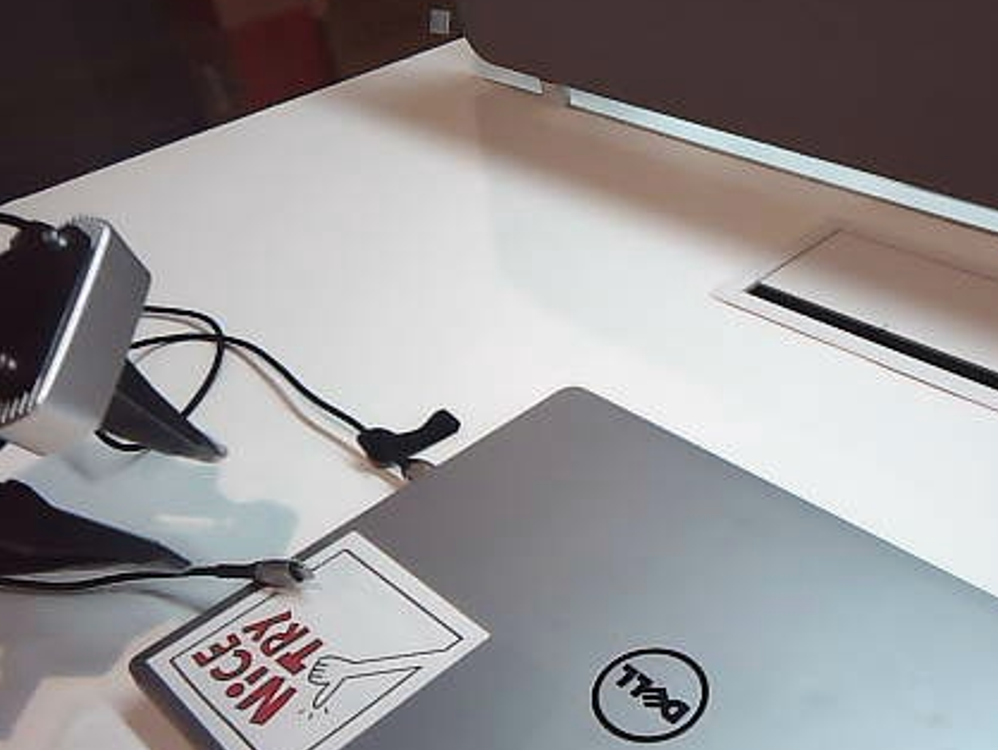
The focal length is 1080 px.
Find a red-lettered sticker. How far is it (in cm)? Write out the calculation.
Pixel: (304, 665)
Endpoints: (210, 732), (414, 577)
Span in the image = sqrt((414 - 210)^2 + (732 - 577)^2) = 256 px
Actual span: about 8.9 cm
Depth = focal length * actual span / span in the image = 1080 * 8.9 / 256 = 37.5 cm
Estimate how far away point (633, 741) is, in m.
0.357
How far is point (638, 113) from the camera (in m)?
0.825
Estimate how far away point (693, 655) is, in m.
0.383
